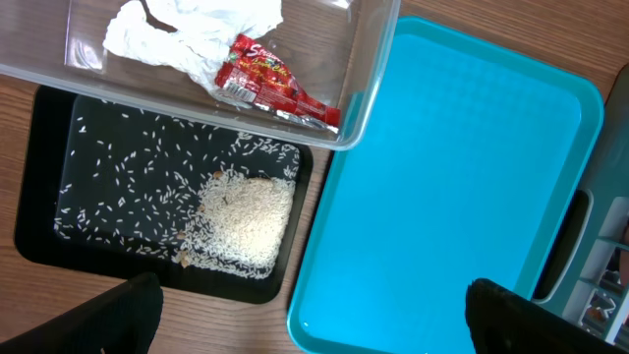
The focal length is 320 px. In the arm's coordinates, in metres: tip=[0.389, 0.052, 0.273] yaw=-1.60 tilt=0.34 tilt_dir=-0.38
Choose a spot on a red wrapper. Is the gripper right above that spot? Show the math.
Red wrapper: pixel (254, 77)
Going straight down, the gripper lands at: (286, 174)
Gap right in the picture: about -0.033 m
Gap up in the picture: about 0.102 m
Picture right, in the arm's axes = (cos(yaw), sin(yaw)) = (cos(-1.60), sin(-1.60)) = (-0.029, -1.000)
Picture up, in the arm's axes = (-sin(yaw), cos(yaw)) = (1.000, -0.029)
Move = gap right * picture right + gap up * picture up = -0.033 * (-0.029, -1.000) + 0.102 * (1.000, -0.029) = (0.103, 0.030) m
New position = tip + move = (0.389, 0.052) + (0.103, 0.030) = (0.492, 0.082) m
Length of the move = sqrt(0.103^2 + 0.030^2) = 0.107 m
Lined up (within 0.02 m)? 0.107 >= 0.02, so no
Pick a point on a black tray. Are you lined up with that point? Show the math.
Black tray: pixel (44, 249)
Going straight down, the gripper lands at: (286, 174)
Gap right in the picture: about -0.263 m
Gap up in the picture: about -0.082 m
Picture right, in the arm's axes = (cos(yaw), sin(yaw)) = (cos(-1.60), sin(-1.60)) = (-0.029, -1.000)
Picture up, in the arm's axes = (-sin(yaw), cos(yaw)) = (1.000, -0.029)
Move = gap right * picture right + gap up * picture up = -0.263 * (-0.029, -1.000) + (-0.082) * (1.000, -0.029) = (-0.074, 0.265) m
New position = tip + move = (0.389, 0.052) + (-0.074, 0.265) = (0.315, 0.317) m
Length of the move = sqrt((-0.074)^2 + 0.265^2) = 0.275 m
Lined up (within 0.02 m)? 0.275 >= 0.02, so no
